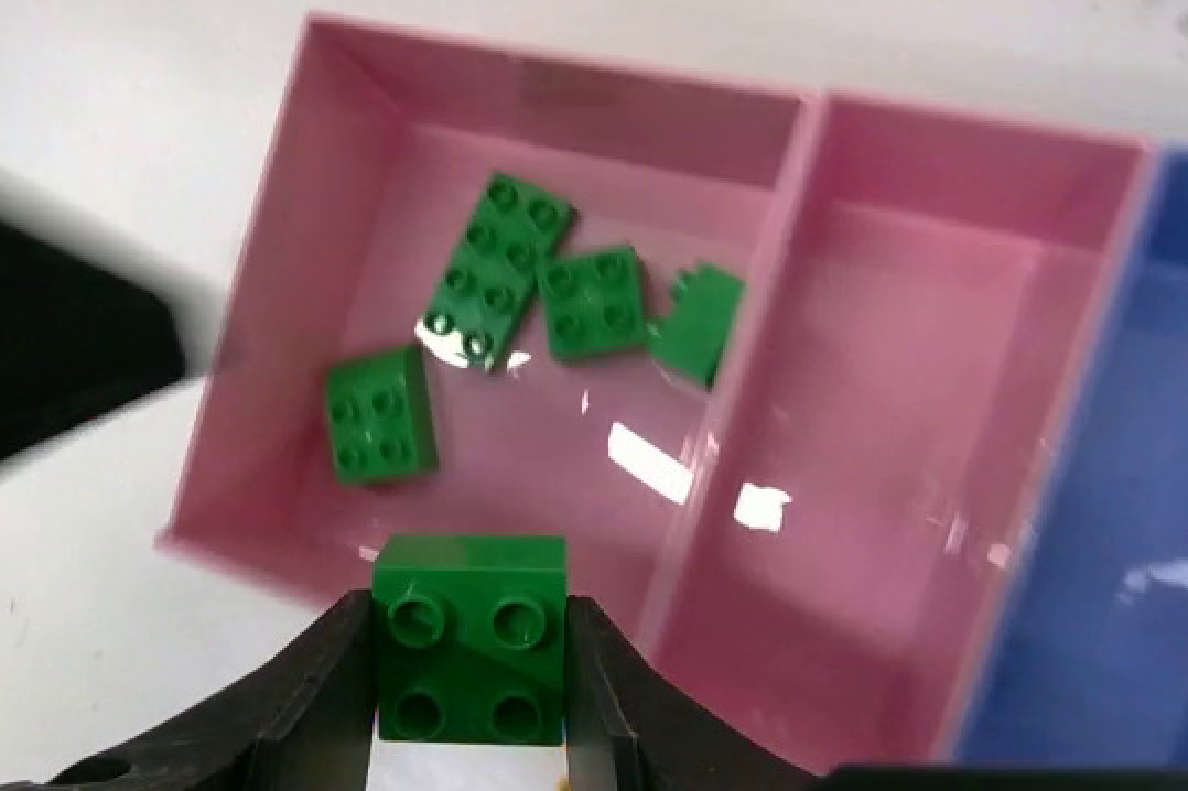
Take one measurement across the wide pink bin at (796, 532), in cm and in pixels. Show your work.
Physical size ≈ 22.3 cm
Opposite edges: (245, 251), (1041, 474)
Size in the image = √((1041 − 245)² + (474 − 251)²) = 827 px
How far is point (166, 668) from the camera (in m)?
0.350
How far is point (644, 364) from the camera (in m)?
0.291
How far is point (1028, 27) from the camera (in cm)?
26.1
